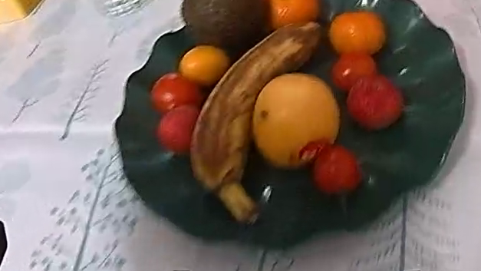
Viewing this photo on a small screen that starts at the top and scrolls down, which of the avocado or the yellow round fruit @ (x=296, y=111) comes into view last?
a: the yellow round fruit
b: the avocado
a
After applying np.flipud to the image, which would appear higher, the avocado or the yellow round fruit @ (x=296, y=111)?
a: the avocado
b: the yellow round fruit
b
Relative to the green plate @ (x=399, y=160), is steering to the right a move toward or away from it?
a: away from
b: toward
b
